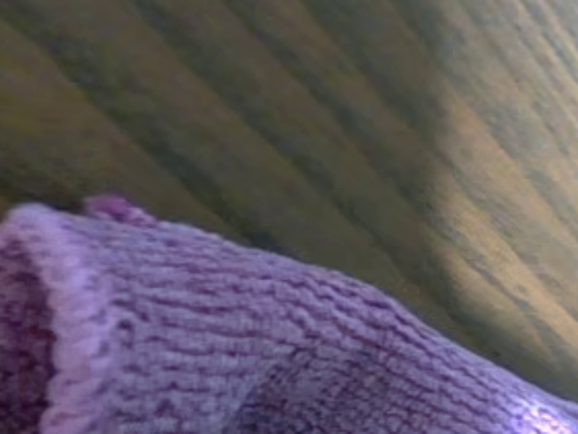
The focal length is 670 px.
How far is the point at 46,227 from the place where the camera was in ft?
0.241

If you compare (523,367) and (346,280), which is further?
(523,367)

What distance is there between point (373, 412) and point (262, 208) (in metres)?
0.036

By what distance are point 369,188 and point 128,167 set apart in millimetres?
43

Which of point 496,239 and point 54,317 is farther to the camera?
point 496,239

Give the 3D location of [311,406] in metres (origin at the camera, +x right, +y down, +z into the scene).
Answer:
(0.003, 0.027, 0.095)

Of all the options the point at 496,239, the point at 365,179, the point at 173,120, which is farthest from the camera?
the point at 496,239

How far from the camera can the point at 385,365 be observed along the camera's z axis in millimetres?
100

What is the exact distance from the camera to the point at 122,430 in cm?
7.0

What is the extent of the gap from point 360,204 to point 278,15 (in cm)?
3.4

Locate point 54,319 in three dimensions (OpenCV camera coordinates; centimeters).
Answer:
(-2.5, 1.1, 6.9)

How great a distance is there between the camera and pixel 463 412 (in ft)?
0.372

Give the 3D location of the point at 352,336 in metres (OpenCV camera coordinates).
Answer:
(0.009, 0.017, 0.095)

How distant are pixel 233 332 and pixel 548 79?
9.2 cm

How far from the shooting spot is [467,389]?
113mm

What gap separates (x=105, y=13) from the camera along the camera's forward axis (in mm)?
85

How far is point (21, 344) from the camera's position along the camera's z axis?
0.075 metres

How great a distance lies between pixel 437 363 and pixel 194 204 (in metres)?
0.047

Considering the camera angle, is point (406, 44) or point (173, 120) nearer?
point (173, 120)

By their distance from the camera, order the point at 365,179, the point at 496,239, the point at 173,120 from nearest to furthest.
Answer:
the point at 173,120, the point at 365,179, the point at 496,239

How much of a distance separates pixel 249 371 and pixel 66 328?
0.026 m

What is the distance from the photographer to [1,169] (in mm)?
79

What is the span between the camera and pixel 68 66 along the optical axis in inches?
3.25
